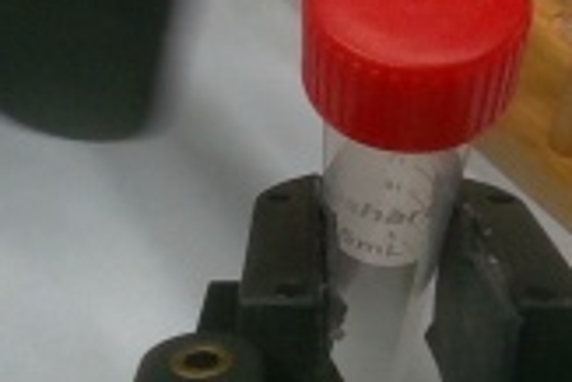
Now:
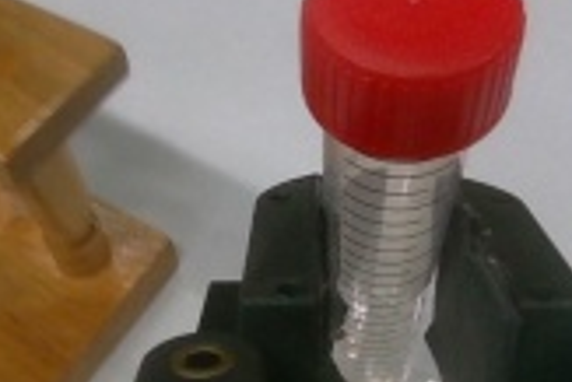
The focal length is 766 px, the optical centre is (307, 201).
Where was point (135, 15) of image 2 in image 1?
out of view
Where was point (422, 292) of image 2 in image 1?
moved
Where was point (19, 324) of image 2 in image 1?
out of view
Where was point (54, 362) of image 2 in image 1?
out of view
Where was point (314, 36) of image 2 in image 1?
on the gripper
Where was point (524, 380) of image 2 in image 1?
on the gripper
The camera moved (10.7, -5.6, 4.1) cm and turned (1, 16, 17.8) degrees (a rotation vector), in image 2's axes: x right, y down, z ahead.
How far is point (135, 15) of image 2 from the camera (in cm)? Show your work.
In image 1: out of view, so can't triangulate
Estimated depth: about 28.4 cm
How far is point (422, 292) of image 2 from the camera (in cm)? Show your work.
In image 1: it moved, so can't triangulate
Estimated depth: about 9.5 cm
